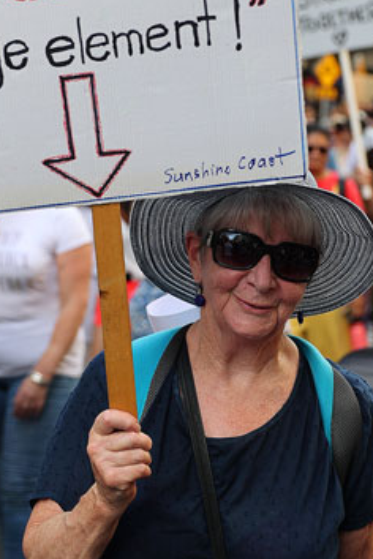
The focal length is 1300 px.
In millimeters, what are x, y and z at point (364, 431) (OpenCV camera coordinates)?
(331, 284, 2440)

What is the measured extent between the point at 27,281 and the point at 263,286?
2905 millimetres

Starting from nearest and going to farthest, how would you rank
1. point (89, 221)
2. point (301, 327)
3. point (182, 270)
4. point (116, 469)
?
1. point (116, 469)
2. point (182, 270)
3. point (301, 327)
4. point (89, 221)

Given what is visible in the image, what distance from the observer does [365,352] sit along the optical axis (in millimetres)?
4181

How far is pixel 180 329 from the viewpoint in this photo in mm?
2528

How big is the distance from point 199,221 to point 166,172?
237 millimetres

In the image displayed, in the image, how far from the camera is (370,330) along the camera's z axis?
11.5m

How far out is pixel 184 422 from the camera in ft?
7.63

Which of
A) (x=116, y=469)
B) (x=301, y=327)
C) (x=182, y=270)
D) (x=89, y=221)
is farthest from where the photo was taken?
(x=89, y=221)

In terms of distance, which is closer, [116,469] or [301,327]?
[116,469]

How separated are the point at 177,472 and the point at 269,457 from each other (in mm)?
169

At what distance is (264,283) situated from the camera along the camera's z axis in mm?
2364

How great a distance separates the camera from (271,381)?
2.43 metres

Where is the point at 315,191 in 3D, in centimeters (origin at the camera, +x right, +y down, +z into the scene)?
(24, -16, 242)

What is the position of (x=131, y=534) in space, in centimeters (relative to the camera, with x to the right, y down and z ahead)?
(-10, 45, 230)

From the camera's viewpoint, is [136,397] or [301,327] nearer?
[136,397]

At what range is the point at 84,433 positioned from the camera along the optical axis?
2.33 metres

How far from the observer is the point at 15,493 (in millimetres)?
5037

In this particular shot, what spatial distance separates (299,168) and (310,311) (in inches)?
21.0

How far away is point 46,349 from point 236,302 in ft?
9.20

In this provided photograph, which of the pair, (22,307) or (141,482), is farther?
(22,307)

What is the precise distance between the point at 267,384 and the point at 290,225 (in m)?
0.30

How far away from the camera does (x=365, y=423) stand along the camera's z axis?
245 centimetres
